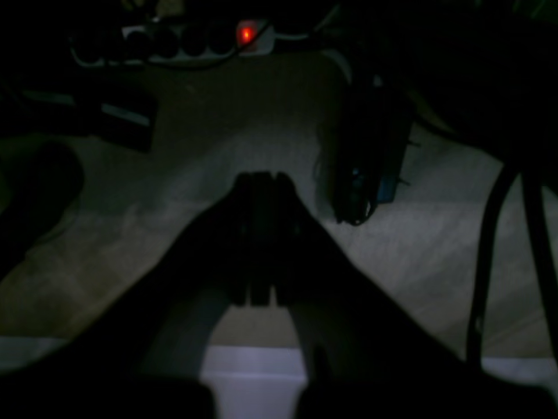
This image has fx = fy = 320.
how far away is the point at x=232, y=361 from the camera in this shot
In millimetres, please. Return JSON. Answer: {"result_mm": 1019}
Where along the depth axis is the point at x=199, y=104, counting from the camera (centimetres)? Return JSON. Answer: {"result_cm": 59.0}
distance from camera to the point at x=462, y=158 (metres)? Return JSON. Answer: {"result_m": 0.685}
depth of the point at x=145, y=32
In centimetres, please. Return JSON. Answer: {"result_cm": 43.7}
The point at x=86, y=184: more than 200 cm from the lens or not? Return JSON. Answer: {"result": false}
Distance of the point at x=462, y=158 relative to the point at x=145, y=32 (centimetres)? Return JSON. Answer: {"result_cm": 63.8}
